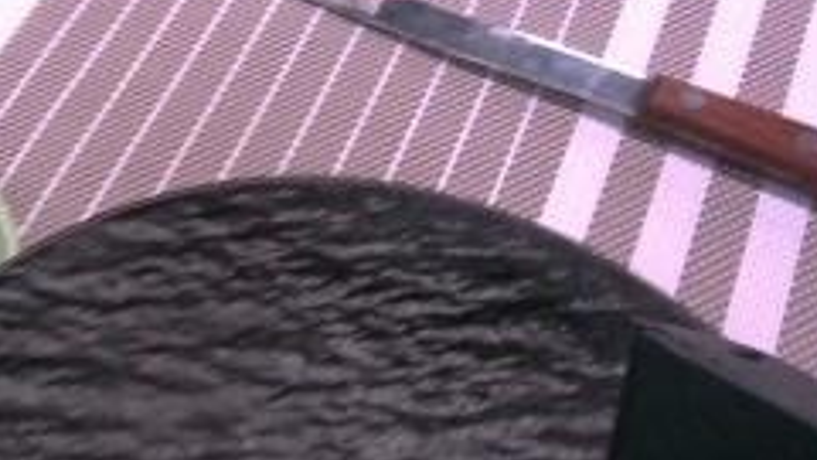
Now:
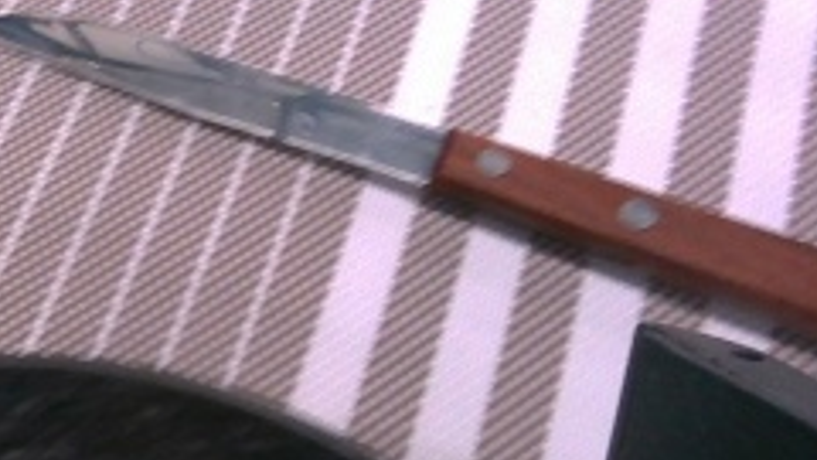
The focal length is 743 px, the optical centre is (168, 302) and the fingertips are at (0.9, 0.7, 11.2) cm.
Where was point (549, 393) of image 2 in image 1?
[729, 275]
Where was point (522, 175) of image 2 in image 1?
[715, 109]
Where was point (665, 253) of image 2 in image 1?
out of view
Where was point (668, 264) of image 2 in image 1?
out of view
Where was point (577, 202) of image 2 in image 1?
[760, 132]
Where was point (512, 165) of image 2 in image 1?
[707, 102]
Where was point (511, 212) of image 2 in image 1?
[703, 140]
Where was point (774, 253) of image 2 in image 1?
out of view
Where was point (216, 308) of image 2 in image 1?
[465, 189]
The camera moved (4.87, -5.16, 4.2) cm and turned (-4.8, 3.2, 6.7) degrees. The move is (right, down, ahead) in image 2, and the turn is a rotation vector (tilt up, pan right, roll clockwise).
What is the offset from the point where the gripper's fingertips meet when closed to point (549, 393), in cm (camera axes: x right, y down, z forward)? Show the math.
Same point in image 1: (729, 275)
Lens distortion: small
With the camera's turn undone = (729, 275) rotated by (4.8, -3.2, -6.7) degrees = (661, 154)
Parallax in y = 154 - 393 = -239 px
Pixels from centre = 154 - 302 = -148 px
Depth = (focal length * move down - pixels from centre * move ahead) / parallax = (743 * (-5.16) - (-148) * 4.2) / (-239) = (-3833.88 - (-621.6)) / (-239) = -3212.28 / (-239) = 13.4 cm
Right of the camera = (x - centre x) * depth / focal length = (549 - 168) * 13.4 / 743 = 6.9 cm
Down from the camera = (y - centre y) * depth / focal length = (393 - 302) * 13.4 / 743 = 1.6 cm
Offset = (right, down, depth) - fingertips = (6.9, 1.6, 13.4) - (0.9, 0.7, 11.2) = (6.0, 0.9, 2.2) cm
Between the fingers? no
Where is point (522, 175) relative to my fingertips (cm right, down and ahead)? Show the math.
Same point in image 1: (715, 109)
Lens distortion: small
With the camera's turn undone = (715, 109) rotated by (4.8, -3.2, -6.7) degrees = (639, -11)
Parallax in y = -11 - 175 = -186 px
Pixels from centre = -11 - 302 = -313 px
Depth = (focal length * move down - pixels from centre * move ahead) / parallax = (743 * (-5.16) - (-313) * 4.2) / (-186) = (-3833.88 - (-1314.6)) / (-186) = -2519.28 / (-186) = 13.5 cm
Right of the camera = (x - centre x) * depth / focal length = (522 - 168) * 13.5 / 743 = 6.4 cm
Down from the camera = (y - centre y) * depth / focal length = (175 - 302) * 13.5 / 743 = -2.3 cm
Offset = (right, down, depth) - fingertips = (6.4, -2.3, 13.5) - (0.9, 0.7, 11.2) = (5.5, -3.0, 2.3) cm
Between the fingers? no
